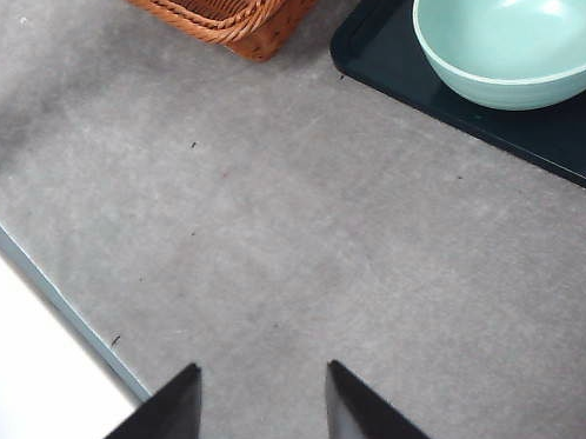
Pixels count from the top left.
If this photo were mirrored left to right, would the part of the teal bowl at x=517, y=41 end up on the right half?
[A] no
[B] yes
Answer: A
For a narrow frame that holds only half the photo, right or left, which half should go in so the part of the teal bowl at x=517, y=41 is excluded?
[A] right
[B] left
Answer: B
